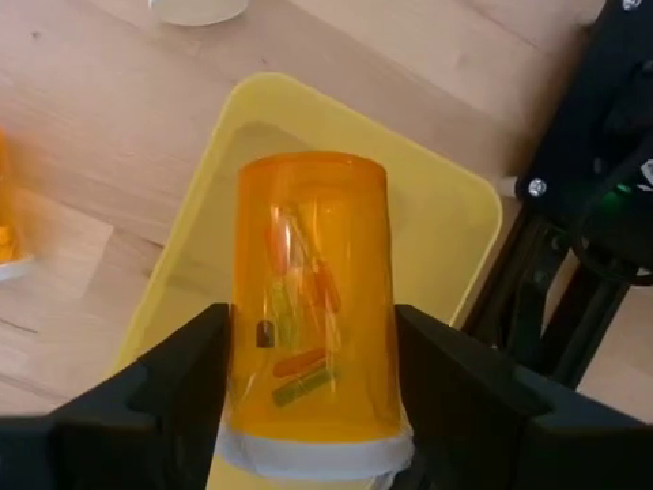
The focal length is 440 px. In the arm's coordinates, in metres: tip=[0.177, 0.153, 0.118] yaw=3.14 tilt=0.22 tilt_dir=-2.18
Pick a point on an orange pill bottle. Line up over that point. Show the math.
Orange pill bottle: pixel (313, 272)
Spot straight below the gripper: (316, 321)
Offset right in the image ≈ -0.005 m
Offset up in the image ≈ 0.017 m
Image right, in the arm's axes = (cos(yaw), sin(yaw)) = (cos(3.14), sin(3.14)) = (-1.000, 0.002)
Image up, in the arm's axes = (-sin(yaw), cos(yaw)) = (-0.002, -1.000)
Move = offset right · image right + offset up · image up = -0.005 · (-1.000, 0.002) + 0.017 · (-0.002, -1.000) = (0.005, -0.017) m
New position = tip + move = (0.177, 0.153) + (0.005, -0.017) = (0.182, 0.136) m
Length of the move = √(0.005² + (-0.017)²) = 0.018 m
Lined up before the move (within 0.02 m)? 0.018 < 0.02, so yes
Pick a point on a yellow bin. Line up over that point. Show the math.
Yellow bin: pixel (459, 217)
Spot straight below the gripper: (316, 321)
Offset right in the image ≈ 0.112 m
Offset up in the image ≈ 0.010 m
Image right, in the arm's axes = (cos(yaw), sin(yaw)) = (cos(3.14), sin(3.14)) = (-1.000, 0.002)
Image up, in the arm's axes = (-sin(yaw), cos(yaw)) = (-0.002, -1.000)
Move = offset right · image right + offset up · image up = 0.112 · (-1.000, 0.002) + 0.010 · (-0.002, -1.000) = (-0.112, -0.010) m
New position = tip + move = (0.177, 0.153) + (-0.112, -0.010) = (0.065, 0.143) m
Length of the move = √((-0.112)² + (-0.010)²) = 0.112 m
Lined up before the move (within 0.02 m)? 0.112 ≥ 0.02, so no
